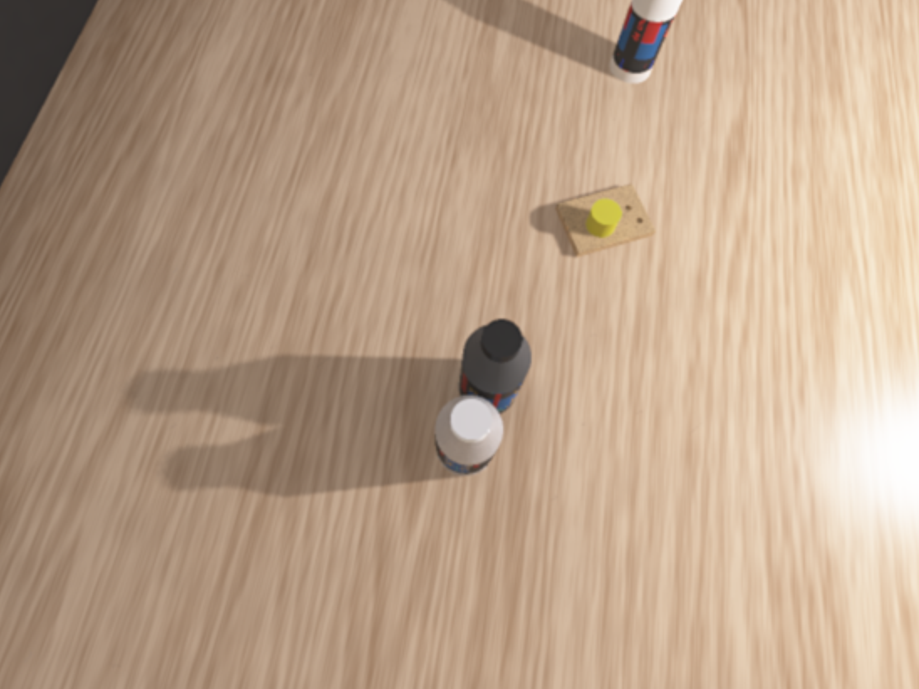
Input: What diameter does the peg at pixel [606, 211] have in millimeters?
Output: 30
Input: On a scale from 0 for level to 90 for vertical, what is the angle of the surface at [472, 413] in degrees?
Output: 0
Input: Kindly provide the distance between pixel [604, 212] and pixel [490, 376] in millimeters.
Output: 235
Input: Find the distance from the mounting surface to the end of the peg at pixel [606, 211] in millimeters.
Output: 26
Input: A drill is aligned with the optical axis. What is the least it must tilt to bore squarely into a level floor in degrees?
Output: 19
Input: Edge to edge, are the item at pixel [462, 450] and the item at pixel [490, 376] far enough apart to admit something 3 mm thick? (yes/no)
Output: Yes
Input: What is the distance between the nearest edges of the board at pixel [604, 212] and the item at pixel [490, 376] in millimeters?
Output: 137
